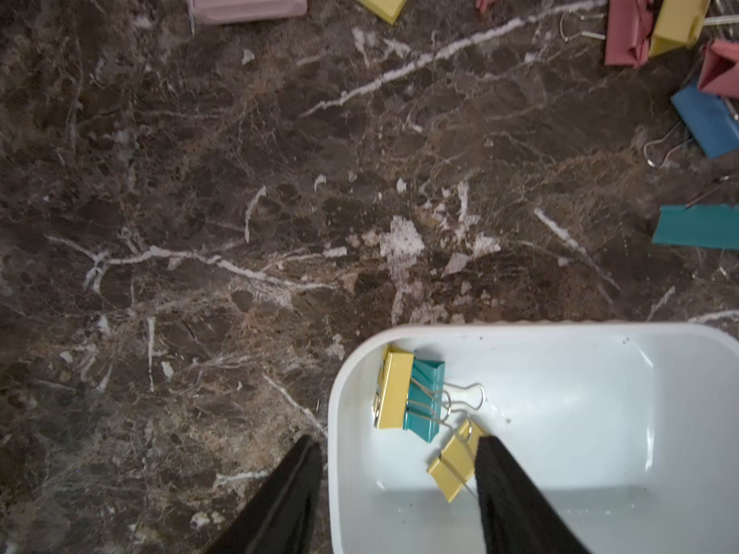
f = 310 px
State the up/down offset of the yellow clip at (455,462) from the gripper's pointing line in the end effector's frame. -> Down: 12.8 cm
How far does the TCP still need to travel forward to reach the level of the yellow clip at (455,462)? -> 8.2 cm
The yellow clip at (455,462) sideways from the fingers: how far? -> Right: 4.1 cm
